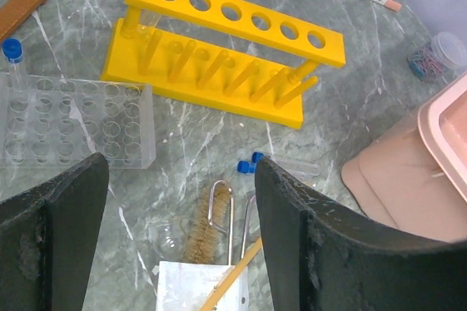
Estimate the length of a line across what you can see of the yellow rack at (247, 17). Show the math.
Physical size ≈ 11.3 cm
Edges: (210, 106), (243, 1)
Apparent size = sqrt((243 - 210)^2 + (106 - 1)^2) = 110 px
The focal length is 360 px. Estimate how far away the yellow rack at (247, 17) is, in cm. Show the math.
Distance = focal length * physical size / apparent size = 360 * 11.3 / 110 = 37.0 cm
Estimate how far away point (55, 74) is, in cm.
35.3
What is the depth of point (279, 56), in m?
0.469
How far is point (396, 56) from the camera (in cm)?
56.0
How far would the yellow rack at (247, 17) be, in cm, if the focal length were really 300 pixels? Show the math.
Distance = focal length * physical size / apparent size = 300 * 11.3 / 110 = 30.8 cm
